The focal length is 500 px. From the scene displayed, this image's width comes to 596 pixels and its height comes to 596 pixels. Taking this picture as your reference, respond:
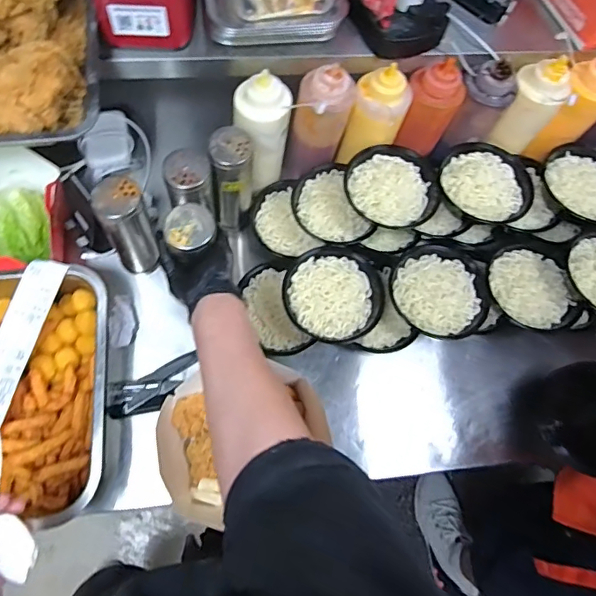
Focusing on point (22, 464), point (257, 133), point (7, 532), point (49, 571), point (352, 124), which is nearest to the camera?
point (7, 532)

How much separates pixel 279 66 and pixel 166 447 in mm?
539

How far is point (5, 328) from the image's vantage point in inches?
25.50

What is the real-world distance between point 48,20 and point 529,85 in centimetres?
67.4

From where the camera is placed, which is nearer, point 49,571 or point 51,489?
point 51,489

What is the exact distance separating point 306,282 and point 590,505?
20.95 inches

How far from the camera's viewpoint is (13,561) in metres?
0.457

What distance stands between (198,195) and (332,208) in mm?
215

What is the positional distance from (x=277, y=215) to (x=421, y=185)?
22.6cm

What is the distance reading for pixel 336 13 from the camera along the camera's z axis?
0.657 m

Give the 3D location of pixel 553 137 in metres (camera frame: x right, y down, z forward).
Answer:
(0.416, -0.268, 0.828)

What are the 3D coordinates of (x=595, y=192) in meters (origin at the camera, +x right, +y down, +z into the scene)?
(0.438, -0.163, 0.768)

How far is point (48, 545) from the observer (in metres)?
1.326

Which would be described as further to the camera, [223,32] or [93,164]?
[93,164]

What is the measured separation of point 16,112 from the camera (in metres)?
0.516

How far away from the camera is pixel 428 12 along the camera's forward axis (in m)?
0.642

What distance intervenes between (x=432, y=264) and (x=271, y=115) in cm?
31.9

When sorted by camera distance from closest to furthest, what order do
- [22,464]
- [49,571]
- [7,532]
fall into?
1. [7,532]
2. [22,464]
3. [49,571]

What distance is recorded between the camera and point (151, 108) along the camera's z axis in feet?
3.476

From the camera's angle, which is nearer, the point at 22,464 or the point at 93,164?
the point at 22,464

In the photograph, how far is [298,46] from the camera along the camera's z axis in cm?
67.9

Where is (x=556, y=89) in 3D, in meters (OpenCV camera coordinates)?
(0.369, -0.304, 0.718)

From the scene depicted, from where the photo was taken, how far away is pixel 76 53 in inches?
24.38
